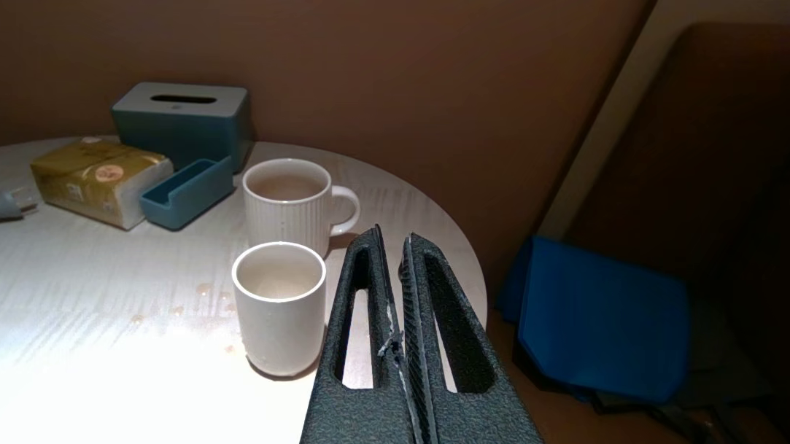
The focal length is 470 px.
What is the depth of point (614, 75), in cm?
72.2
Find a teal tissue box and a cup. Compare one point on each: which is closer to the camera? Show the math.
Teal tissue box: pixel (186, 121), depth ≈ 63.1 cm
Cup: pixel (276, 187), depth ≈ 54.1 cm
Comparison: 54.1 < 63.1
Answer: cup
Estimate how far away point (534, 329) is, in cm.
77.1
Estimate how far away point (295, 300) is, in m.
0.338
